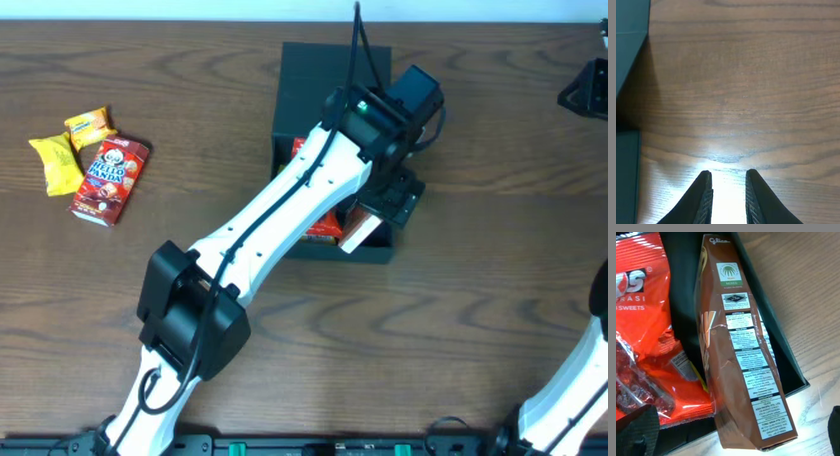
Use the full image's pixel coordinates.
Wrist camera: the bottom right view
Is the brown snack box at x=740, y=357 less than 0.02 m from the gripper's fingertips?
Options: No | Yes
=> No
